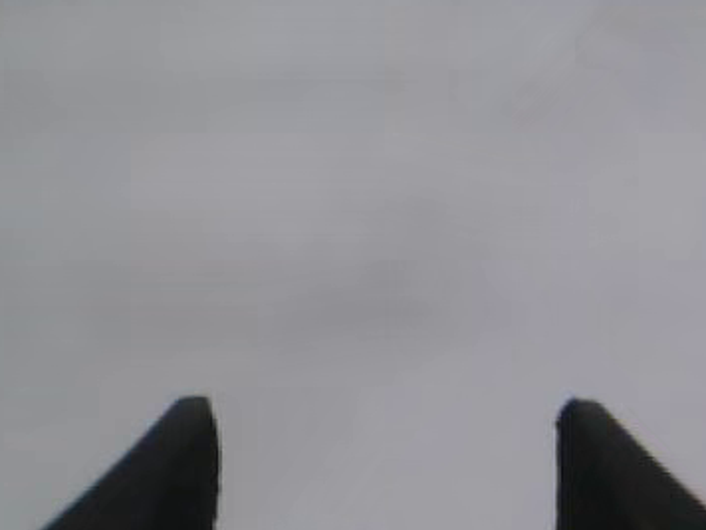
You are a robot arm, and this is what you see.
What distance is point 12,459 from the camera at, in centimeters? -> approximately 23.9 cm
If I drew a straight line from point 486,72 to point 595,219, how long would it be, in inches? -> approximately 2.2 in
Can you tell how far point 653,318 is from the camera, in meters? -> approximately 0.244 m
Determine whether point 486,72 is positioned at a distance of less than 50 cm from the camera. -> yes
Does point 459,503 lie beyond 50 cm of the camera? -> no
